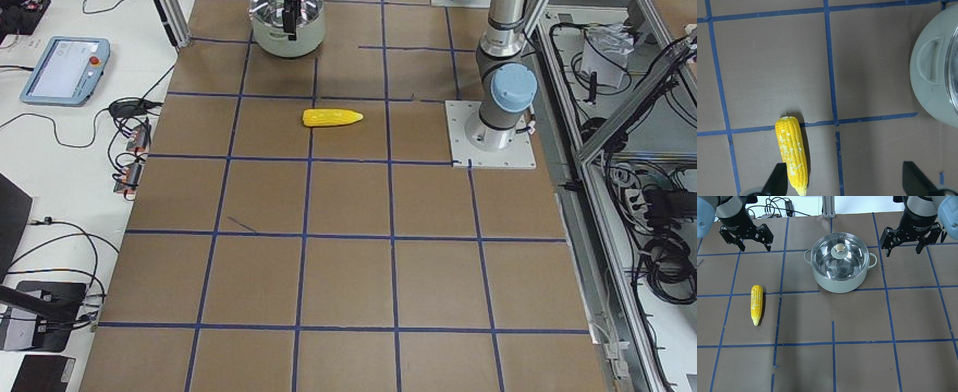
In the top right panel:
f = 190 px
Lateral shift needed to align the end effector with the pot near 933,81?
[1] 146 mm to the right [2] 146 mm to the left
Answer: [1]
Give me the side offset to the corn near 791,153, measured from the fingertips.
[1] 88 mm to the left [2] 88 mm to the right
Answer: [1]
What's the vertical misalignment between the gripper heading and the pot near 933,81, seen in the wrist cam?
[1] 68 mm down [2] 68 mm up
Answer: [2]
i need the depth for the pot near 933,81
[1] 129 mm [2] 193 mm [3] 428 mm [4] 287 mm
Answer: [4]
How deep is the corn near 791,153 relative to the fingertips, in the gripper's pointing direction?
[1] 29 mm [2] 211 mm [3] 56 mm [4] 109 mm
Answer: [2]
